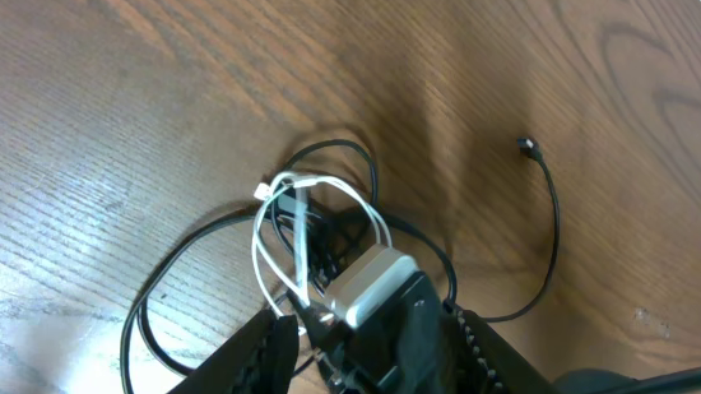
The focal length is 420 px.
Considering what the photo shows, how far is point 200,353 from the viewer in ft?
1.101

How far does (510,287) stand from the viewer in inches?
16.35

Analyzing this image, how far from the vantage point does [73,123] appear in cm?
27.6

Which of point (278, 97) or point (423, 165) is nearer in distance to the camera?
point (278, 97)

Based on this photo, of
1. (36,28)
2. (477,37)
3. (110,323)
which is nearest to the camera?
(36,28)

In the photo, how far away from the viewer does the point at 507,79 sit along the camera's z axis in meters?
0.364

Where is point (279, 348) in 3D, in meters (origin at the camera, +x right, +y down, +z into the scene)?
(-0.016, 0.035, 0.096)

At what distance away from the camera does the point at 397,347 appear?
18.7cm

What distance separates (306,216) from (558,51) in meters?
0.277

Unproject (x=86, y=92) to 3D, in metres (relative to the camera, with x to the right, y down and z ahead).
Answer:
(-0.173, -0.068, 0.274)

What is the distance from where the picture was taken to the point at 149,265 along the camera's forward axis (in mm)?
310

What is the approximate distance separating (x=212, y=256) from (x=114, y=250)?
66mm

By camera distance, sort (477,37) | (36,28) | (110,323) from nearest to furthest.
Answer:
1. (36,28)
2. (110,323)
3. (477,37)

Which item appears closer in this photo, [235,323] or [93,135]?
[93,135]

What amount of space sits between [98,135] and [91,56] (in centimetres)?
5.1

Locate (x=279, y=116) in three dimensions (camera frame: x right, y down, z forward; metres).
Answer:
(-0.053, -0.061, 0.313)

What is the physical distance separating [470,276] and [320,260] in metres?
0.152

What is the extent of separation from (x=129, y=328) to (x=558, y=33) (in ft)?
1.436

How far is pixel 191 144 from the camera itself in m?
0.300

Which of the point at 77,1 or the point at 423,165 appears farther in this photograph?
the point at 423,165

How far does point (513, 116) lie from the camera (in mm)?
373

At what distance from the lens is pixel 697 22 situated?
1.363ft

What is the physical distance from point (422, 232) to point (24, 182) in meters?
0.296
